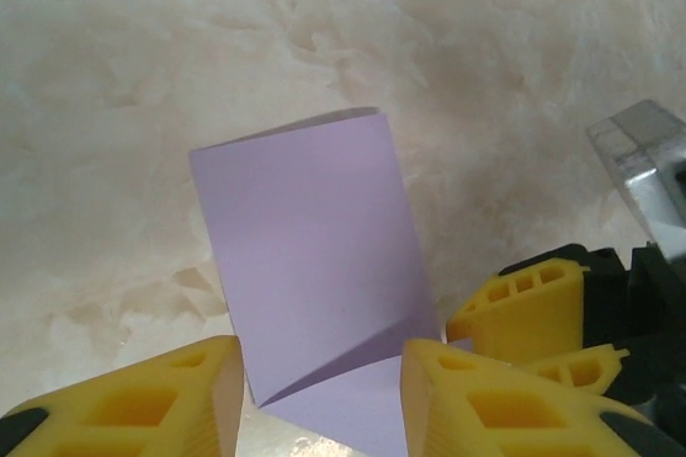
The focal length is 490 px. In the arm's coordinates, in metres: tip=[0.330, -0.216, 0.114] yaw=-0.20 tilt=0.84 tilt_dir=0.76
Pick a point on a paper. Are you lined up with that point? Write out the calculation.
Paper: pixel (306, 206)
Spot straight below the gripper: (173, 325)
Offset right in the image ≈ 0.054 m
Offset up in the image ≈ 0.049 m
Image right, in the arm's axes = (cos(yaw), sin(yaw)) = (cos(-0.20), sin(-0.20)) = (0.980, -0.199)
Image up, in the arm's axes = (-sin(yaw), cos(yaw)) = (0.199, 0.980)
Move = offset right * image right + offset up * image up = 0.054 * (0.980, -0.199) + 0.049 * (0.199, 0.980) = (0.063, 0.037) m
New position = tip + move = (0.330, -0.216) + (0.063, 0.037) = (0.393, -0.179) m
Length of the move = sqrt(0.063^2 + 0.037^2) = 0.073 m
Lined up (within 0.02 m)? 0.073 >= 0.02, so no
